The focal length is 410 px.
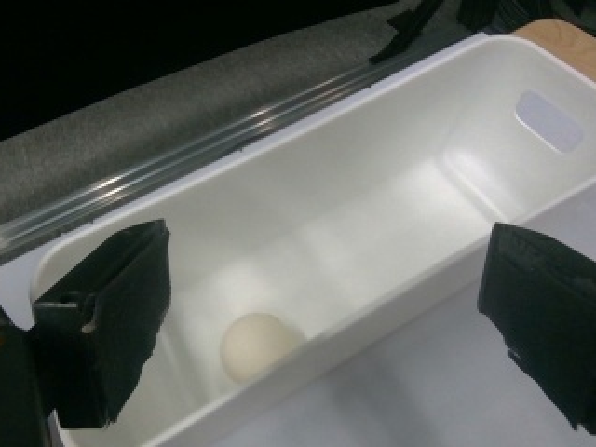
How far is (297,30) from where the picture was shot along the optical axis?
1.304 metres

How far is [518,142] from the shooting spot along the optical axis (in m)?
0.253

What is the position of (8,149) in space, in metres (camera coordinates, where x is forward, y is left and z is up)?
(1.178, 0.870, 0.221)

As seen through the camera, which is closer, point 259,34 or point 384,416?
point 384,416

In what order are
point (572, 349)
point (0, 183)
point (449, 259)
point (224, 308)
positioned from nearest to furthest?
point (572, 349) → point (449, 259) → point (224, 308) → point (0, 183)

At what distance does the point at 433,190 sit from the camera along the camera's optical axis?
28.8cm

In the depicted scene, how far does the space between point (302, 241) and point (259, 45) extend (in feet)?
3.914

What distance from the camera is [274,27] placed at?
49.07 inches

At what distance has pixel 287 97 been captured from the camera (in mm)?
1204

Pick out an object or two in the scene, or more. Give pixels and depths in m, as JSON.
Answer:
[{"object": "long white bin", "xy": [410, 140], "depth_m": 0.272}]

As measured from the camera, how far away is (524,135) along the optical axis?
0.247 m

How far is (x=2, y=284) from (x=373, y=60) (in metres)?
1.198

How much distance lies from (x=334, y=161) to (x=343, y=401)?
137mm

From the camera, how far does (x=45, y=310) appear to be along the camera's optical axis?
6.0 centimetres

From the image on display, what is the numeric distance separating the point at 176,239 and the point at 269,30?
1195 mm

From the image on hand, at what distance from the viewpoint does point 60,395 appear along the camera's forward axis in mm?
65

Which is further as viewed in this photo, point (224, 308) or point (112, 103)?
point (112, 103)

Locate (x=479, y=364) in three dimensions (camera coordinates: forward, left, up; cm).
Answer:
(23.2, -10.3, -8.0)
